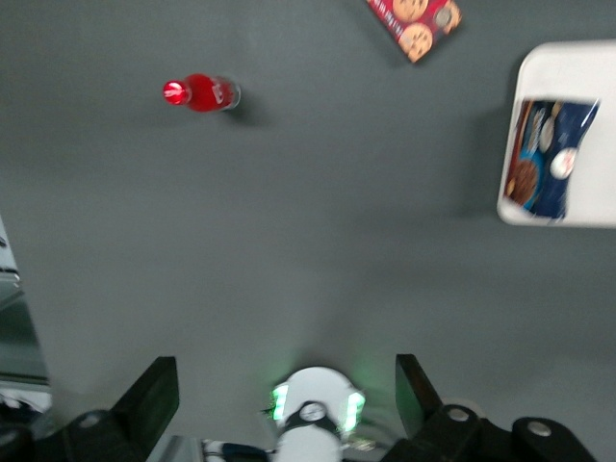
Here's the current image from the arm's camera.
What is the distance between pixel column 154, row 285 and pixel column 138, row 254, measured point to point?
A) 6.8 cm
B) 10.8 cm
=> A)
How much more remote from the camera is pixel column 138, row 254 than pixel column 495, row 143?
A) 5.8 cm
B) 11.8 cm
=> B)
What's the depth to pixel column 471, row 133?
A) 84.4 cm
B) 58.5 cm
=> B)
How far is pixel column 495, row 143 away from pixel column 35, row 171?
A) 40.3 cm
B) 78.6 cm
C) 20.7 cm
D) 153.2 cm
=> B)
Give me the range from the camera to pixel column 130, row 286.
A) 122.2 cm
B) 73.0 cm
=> B)
